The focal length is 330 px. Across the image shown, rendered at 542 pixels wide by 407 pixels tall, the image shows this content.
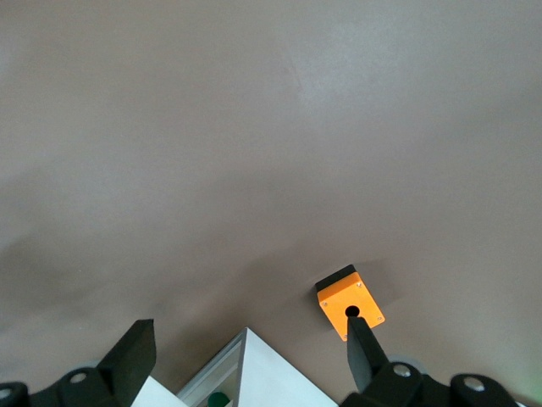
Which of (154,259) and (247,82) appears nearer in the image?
(247,82)

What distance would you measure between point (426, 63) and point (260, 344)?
50.6 cm

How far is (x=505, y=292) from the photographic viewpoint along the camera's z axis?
0.540 meters

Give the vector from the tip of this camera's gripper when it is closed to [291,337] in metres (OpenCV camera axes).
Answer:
(0.043, 0.172, 0.405)

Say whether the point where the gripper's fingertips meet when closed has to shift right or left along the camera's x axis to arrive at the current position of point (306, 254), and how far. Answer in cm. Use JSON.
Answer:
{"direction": "right", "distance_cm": 6.6}

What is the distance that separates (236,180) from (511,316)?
51.6 cm

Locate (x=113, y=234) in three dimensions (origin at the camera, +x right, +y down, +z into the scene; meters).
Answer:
(-0.262, 0.049, 0.536)

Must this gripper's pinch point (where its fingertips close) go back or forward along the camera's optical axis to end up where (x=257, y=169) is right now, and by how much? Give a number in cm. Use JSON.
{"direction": "forward", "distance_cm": 34.2}

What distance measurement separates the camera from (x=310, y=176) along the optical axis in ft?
1.659

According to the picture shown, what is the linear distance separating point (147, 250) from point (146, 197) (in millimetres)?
90

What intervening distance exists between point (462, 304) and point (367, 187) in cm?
26.4

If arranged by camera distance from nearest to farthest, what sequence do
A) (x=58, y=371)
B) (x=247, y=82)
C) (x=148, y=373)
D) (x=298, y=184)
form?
(x=148, y=373), (x=247, y=82), (x=298, y=184), (x=58, y=371)

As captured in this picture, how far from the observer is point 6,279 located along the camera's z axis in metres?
0.561

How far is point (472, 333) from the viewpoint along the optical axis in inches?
22.06

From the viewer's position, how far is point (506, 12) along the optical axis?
444 mm

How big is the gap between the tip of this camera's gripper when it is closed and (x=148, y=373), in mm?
51

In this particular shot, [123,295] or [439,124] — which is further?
[123,295]

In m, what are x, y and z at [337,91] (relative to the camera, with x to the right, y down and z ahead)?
(0.094, -0.165, 0.475)

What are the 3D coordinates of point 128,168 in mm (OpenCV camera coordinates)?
(-226, -57, 511)

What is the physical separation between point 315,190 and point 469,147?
238mm

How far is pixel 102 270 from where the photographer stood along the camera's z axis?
551 millimetres

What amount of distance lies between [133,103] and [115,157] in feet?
0.286

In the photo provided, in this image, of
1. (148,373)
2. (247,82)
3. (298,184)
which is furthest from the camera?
(298,184)

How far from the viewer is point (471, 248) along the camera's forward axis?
52.4 centimetres

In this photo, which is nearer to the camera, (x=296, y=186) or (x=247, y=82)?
(x=247, y=82)

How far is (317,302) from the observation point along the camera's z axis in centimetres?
55.3

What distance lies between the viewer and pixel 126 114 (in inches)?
19.37
